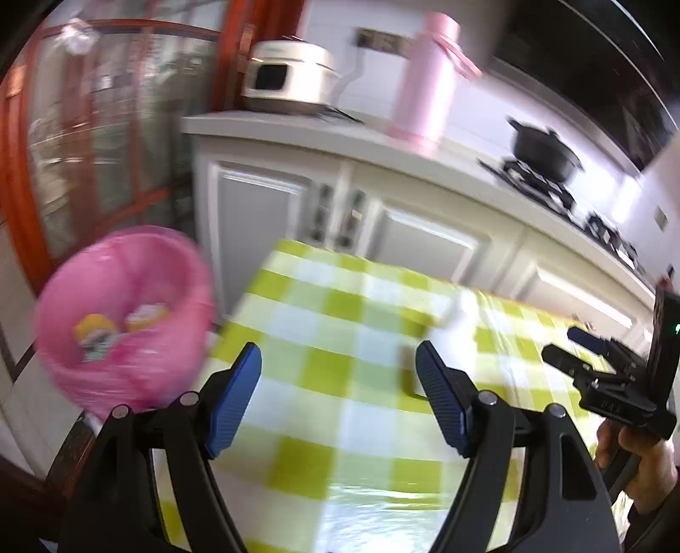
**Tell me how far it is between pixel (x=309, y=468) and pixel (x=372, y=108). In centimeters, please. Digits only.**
105.4

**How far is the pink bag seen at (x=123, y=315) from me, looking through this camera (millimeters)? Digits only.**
321

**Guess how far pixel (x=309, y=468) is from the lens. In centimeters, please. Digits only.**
19.1

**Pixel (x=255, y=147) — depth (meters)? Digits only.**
0.469

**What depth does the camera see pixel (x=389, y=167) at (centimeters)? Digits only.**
43.9

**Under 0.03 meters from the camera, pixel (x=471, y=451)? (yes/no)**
No.

